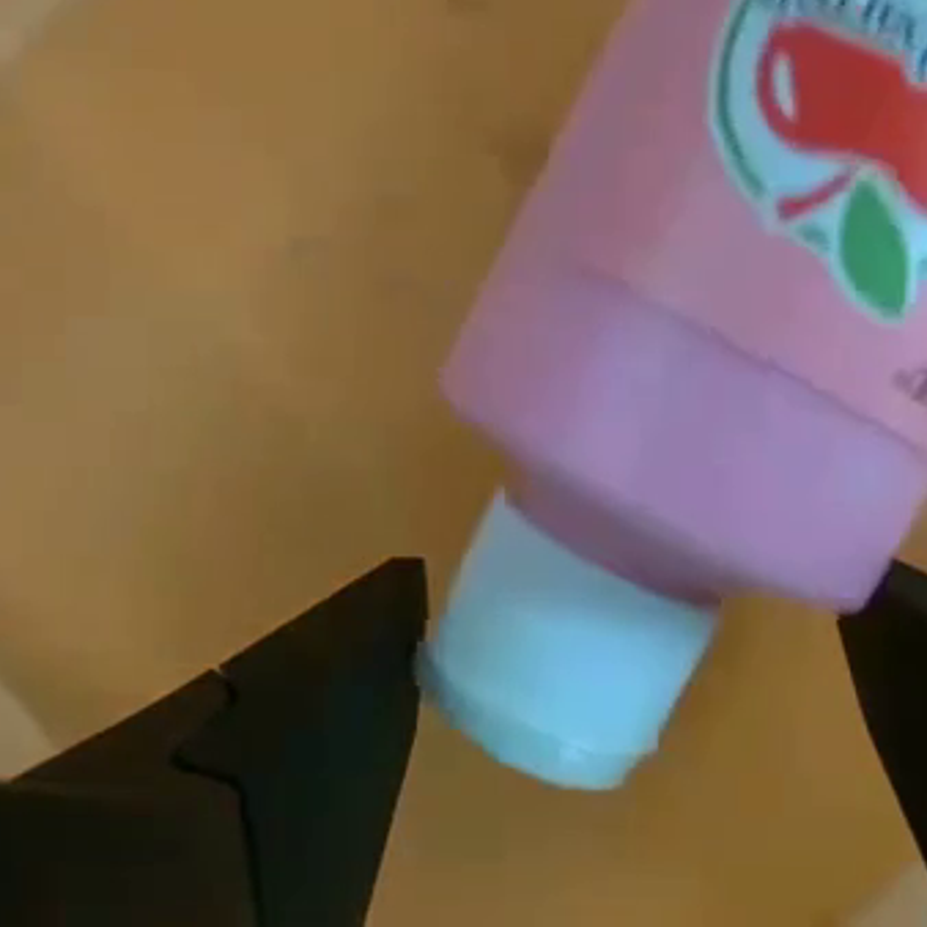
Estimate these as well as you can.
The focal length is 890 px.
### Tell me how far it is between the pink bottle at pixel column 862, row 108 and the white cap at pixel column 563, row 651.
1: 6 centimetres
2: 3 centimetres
1

